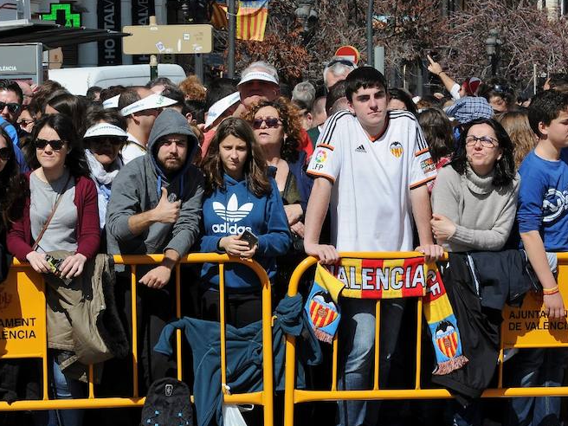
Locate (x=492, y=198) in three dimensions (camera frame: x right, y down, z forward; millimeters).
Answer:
(1151, -79, 6370)

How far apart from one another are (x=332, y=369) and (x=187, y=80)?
5161 mm

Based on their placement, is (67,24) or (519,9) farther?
(519,9)

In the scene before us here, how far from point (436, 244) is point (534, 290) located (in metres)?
0.60

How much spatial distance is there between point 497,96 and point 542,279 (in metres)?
7.30

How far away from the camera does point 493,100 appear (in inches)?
517

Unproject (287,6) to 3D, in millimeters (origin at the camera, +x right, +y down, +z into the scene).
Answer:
(93, -6448, 35872)

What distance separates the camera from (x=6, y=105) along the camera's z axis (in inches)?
358

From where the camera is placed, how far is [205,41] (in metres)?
15.1

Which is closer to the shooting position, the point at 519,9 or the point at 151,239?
the point at 151,239

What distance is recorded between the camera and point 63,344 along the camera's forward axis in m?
6.08

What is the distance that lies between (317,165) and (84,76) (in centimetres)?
1445

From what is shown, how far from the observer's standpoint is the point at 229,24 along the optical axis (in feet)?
62.8

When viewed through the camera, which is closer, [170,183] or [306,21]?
[170,183]

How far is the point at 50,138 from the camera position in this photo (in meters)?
6.17

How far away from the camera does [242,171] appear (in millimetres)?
6456

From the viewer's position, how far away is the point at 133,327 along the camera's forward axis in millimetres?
6220

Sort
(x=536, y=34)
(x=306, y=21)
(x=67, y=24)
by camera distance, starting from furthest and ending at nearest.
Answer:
(x=536, y=34)
(x=67, y=24)
(x=306, y=21)

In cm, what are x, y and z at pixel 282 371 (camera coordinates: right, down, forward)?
(-1, 87, 629)

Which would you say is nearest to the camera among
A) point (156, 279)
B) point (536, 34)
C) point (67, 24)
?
point (156, 279)

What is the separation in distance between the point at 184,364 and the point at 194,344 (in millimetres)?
218

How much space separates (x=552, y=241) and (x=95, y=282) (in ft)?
8.48

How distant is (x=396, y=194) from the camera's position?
249 inches
